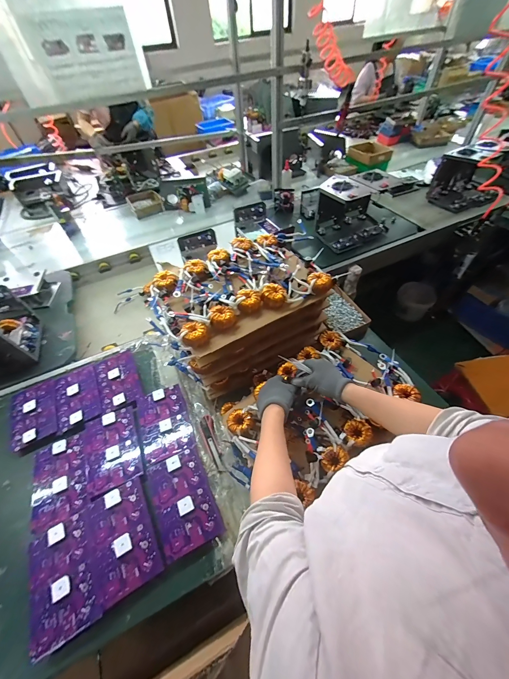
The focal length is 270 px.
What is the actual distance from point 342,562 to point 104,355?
0.919 meters

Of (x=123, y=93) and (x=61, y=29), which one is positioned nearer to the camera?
(x=61, y=29)

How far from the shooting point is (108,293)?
1195mm

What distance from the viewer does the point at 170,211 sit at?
59.05 inches

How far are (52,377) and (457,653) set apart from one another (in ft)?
3.416

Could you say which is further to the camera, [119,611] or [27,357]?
[27,357]

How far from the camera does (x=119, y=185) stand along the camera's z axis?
1.617m

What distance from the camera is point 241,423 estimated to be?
0.625m

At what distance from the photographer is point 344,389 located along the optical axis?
55.4cm

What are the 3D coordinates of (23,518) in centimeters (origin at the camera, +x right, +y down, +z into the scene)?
(-56.0, 43.4, 65.0)

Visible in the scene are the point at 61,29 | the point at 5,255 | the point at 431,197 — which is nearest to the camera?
the point at 61,29

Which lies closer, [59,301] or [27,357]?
[27,357]

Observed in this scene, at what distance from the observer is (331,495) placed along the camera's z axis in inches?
13.54

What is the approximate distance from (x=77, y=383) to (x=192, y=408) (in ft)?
1.228

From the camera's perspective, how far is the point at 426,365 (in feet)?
6.011

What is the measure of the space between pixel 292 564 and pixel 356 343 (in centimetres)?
59.1

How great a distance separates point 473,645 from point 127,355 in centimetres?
92.2

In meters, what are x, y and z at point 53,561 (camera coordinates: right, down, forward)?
(-0.418, 0.462, 0.560)

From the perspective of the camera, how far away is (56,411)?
0.779m

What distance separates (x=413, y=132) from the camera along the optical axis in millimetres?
2112

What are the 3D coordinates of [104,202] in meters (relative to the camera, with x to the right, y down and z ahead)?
(-0.935, -0.852, 1.675)

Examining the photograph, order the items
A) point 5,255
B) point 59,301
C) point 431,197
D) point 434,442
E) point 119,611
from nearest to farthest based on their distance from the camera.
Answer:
point 434,442
point 119,611
point 59,301
point 5,255
point 431,197

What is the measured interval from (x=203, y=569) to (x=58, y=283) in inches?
47.09
